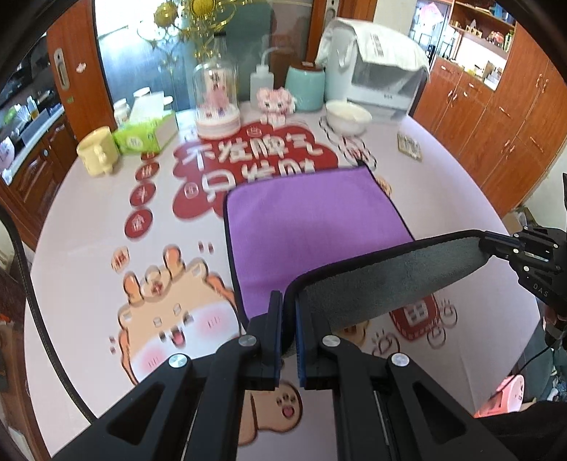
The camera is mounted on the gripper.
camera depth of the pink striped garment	no pink striped garment in this image
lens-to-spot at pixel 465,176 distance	494 millimetres
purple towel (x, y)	307,221
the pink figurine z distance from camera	472 millimetres
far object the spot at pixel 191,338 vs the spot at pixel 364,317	the spot at pixel 191,338
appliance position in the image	379,79
